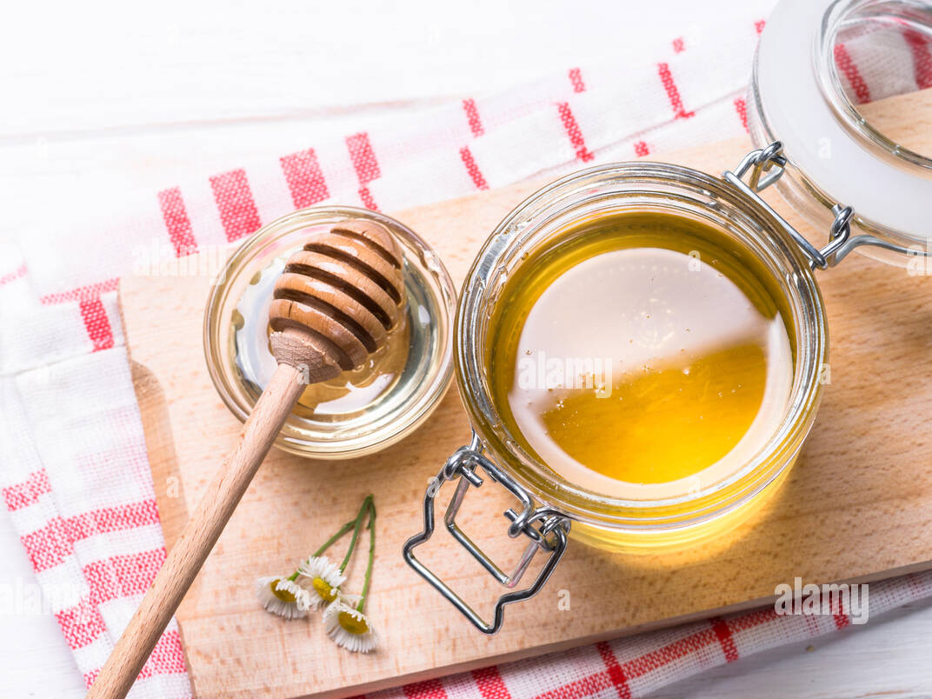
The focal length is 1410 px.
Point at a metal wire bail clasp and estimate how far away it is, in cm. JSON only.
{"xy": [520, 523], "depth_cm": 35.2}
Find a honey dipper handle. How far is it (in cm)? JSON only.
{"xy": [184, 564], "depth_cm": 36.8}
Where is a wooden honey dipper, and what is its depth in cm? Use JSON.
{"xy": [309, 350], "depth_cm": 37.5}
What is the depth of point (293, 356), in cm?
37.6
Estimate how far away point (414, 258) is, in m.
0.404
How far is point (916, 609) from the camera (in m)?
0.423
